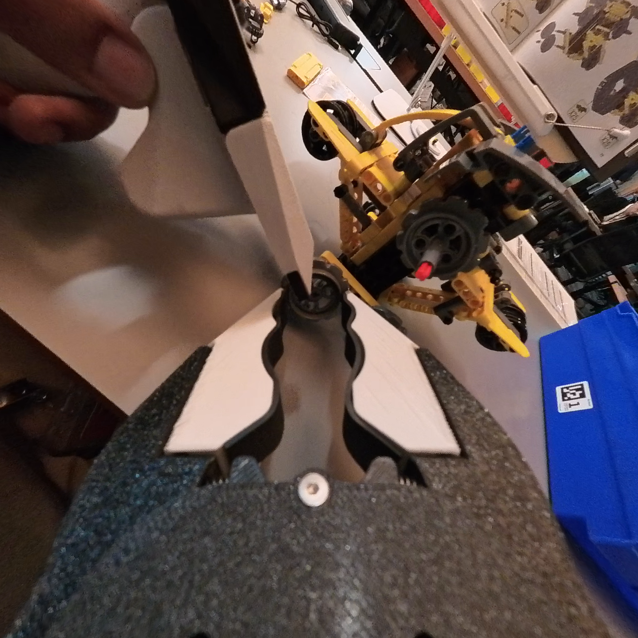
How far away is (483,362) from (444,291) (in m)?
0.15

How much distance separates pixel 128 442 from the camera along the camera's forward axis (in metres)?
0.06

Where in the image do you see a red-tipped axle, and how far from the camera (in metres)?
(425, 268), 0.109 metres

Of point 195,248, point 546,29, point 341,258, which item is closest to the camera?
point 195,248

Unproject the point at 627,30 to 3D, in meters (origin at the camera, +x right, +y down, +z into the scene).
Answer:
(0.329, -0.308, 0.286)

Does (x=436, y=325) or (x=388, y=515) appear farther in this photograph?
(x=436, y=325)

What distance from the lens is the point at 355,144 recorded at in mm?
149

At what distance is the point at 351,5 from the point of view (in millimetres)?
517

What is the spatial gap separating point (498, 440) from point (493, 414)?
0.764 ft

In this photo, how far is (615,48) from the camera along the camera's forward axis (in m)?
0.29

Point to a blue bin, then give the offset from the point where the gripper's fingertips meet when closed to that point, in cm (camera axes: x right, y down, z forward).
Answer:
(586, 431), offset (26.3, 12.5, 11.0)

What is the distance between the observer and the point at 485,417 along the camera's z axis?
0.232 ft

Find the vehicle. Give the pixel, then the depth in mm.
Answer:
(414, 224), 124 mm

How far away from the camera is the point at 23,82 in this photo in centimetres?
9.4

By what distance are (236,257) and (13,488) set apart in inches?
6.04

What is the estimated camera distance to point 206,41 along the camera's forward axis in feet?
0.23

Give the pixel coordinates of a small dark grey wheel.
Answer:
(316, 293)

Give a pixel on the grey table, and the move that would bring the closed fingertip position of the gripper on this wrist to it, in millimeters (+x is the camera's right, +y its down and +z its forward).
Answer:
[466, 362], offset (146, 58, 113)

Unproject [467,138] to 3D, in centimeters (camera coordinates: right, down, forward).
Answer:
(6.4, -7.7, 11.5)

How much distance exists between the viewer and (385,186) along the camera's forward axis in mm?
147

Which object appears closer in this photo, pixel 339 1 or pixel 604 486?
pixel 604 486

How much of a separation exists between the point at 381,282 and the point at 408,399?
0.375 ft
